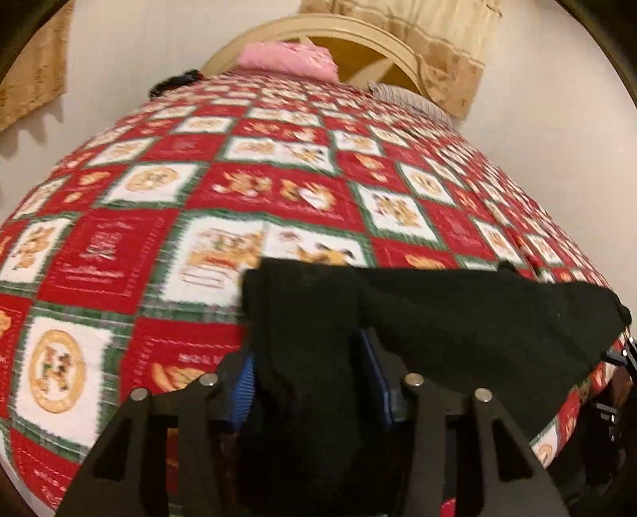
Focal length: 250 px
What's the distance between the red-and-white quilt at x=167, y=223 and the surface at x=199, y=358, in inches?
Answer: 4.2 inches
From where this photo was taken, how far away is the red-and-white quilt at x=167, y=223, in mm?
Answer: 155 millimetres
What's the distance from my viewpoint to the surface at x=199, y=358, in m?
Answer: 0.105 metres
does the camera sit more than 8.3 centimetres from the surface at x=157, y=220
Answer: yep
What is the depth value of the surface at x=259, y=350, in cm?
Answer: 10.4 centimetres
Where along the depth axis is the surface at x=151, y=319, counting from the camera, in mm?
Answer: 109 millimetres
